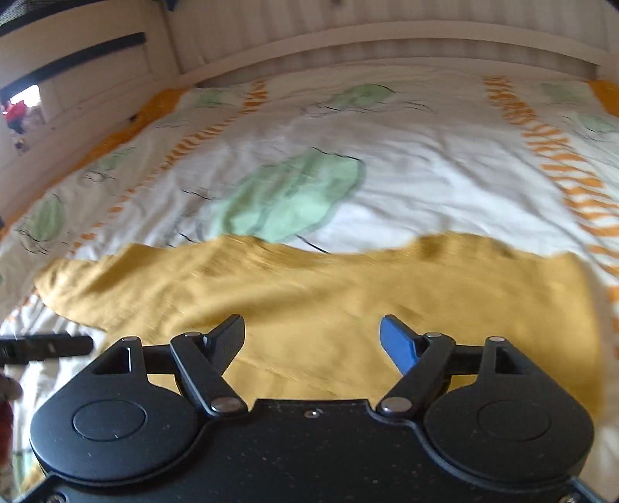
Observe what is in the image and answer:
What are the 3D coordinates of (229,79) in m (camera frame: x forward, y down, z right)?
(1.043, -0.752, -0.358)

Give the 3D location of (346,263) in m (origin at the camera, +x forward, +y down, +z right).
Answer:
(0.237, 0.007, 0.027)

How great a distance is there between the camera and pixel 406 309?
7.24 inches

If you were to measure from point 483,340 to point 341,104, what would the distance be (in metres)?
0.693

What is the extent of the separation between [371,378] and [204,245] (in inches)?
10.11

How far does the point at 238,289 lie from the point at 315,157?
0.297 metres

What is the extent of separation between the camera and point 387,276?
0.211 metres

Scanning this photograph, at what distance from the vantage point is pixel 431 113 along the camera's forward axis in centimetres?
51.0

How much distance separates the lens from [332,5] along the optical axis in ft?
2.436

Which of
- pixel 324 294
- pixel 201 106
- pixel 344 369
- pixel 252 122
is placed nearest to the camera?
pixel 344 369

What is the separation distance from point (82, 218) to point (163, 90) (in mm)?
824

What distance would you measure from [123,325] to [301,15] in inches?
43.85

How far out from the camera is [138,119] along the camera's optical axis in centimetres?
90.5

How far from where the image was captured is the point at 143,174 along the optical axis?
2.102ft

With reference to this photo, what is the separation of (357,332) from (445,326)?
58 mm

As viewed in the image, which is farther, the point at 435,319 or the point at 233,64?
the point at 233,64

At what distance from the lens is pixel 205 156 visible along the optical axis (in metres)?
0.602

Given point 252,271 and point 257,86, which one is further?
point 257,86

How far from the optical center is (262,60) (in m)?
0.935

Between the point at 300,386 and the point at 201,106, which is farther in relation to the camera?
the point at 201,106

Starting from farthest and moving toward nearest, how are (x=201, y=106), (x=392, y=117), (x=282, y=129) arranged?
(x=201, y=106) → (x=282, y=129) → (x=392, y=117)

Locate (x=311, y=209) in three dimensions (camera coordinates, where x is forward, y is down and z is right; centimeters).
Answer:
(32.9, -5.2, -0.2)

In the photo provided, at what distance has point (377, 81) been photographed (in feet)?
2.586
